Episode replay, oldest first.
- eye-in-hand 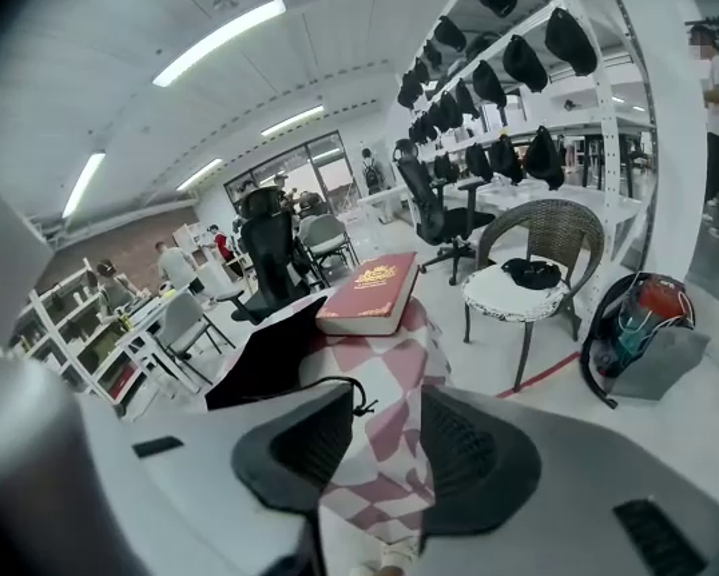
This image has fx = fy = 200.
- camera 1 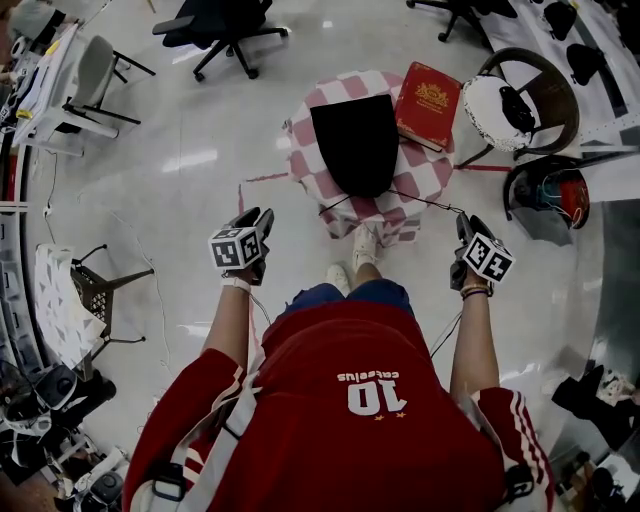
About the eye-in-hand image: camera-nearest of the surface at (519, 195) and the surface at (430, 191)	the surface at (519, 195)
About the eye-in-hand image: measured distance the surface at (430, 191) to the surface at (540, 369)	49.4 inches
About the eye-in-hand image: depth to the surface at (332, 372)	12.9 inches
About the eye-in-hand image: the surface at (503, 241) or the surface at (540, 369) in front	the surface at (540, 369)
